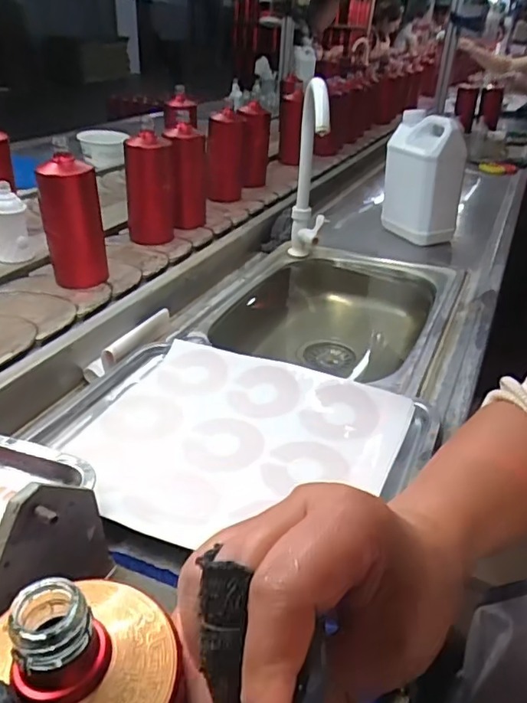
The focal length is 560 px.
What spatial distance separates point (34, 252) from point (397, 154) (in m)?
0.695

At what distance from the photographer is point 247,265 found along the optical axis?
1097mm

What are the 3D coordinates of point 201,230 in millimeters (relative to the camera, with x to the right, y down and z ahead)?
(-120, -237, 1090)

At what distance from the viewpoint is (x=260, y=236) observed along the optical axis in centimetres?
114.3

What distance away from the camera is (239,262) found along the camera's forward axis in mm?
1092

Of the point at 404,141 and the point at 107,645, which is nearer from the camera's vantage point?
the point at 107,645

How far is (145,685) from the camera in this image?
198 mm

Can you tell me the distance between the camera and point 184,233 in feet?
3.585

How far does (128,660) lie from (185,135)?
100.4 cm

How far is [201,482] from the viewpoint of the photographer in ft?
1.764

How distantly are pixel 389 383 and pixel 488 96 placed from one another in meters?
2.172

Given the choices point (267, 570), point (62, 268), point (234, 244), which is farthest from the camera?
point (234, 244)

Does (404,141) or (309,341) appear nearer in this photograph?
(309,341)

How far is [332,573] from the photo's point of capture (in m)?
0.170

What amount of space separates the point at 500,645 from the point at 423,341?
539 millimetres

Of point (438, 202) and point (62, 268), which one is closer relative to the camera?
point (62, 268)

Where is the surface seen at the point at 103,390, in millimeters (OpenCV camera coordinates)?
(-188, 45, 655)

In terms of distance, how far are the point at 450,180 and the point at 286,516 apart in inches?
41.58

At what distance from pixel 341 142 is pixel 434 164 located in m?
0.916

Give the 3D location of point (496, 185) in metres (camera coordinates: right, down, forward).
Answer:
(0.617, -0.438, 1.479)

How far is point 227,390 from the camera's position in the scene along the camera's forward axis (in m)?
0.673

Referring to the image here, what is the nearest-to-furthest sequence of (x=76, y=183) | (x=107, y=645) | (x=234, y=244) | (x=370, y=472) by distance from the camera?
(x=107, y=645)
(x=370, y=472)
(x=76, y=183)
(x=234, y=244)

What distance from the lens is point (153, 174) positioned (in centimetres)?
104.2
